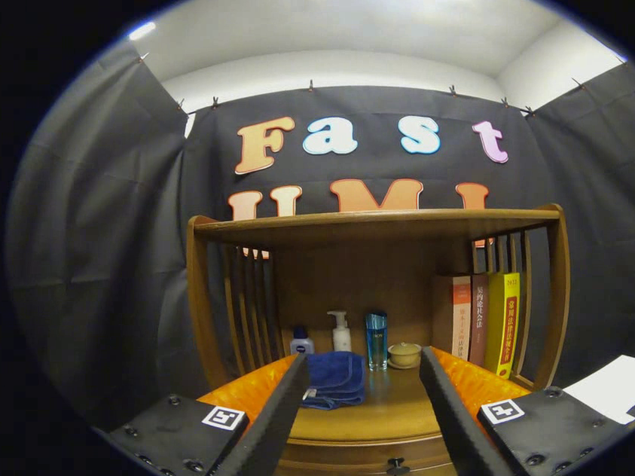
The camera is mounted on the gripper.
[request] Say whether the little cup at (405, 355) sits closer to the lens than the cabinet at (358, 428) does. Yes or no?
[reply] no
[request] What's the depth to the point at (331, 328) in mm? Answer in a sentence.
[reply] Looking through the camera, the point at (331, 328) is about 636 millimetres away.
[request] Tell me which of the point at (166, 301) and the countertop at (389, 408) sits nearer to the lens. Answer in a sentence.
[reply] When the point at (166, 301) and the countertop at (389, 408) are compared by distance to the camera, the closer is the countertop at (389, 408).
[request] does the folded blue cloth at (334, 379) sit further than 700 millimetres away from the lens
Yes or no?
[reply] no
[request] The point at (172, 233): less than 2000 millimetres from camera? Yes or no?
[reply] yes
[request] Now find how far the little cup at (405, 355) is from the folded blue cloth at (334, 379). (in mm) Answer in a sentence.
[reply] The distance separating the folded blue cloth at (334, 379) and the little cup at (405, 355) is roughly 209 millimetres.
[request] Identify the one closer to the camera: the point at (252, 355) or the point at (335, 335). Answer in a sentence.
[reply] In the depth comparison of the point at (252, 355) and the point at (335, 335), the closer one is the point at (252, 355).
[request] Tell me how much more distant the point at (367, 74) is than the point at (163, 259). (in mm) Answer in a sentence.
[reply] The depth of the point at (367, 74) exceeds that of the point at (163, 259) by 209 millimetres.
